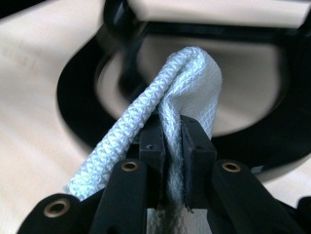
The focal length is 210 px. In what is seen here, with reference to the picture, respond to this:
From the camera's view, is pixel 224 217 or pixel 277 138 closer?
pixel 224 217

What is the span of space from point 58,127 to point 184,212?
153 mm

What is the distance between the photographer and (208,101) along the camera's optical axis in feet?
0.442

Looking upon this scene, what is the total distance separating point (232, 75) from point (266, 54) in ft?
0.189

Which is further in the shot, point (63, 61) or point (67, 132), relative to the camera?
point (63, 61)

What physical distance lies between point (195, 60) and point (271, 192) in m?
0.099

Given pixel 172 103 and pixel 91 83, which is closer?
pixel 172 103

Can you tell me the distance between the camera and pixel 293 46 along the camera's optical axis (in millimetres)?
239

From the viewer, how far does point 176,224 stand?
0.255 ft

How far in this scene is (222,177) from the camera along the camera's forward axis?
6.4cm

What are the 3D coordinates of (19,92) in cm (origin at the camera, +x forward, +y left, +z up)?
(23.2, 15.4, 2.8)

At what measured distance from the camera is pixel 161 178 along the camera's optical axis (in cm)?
7.6

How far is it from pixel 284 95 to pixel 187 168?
15.9 cm

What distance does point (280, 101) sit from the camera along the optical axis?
18.9 centimetres

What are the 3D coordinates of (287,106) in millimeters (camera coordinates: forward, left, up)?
(182, -111, 9)

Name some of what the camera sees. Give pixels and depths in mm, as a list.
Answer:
- white cloth (184, 82): 111 mm

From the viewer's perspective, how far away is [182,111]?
114 mm

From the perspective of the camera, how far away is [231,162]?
0.071m
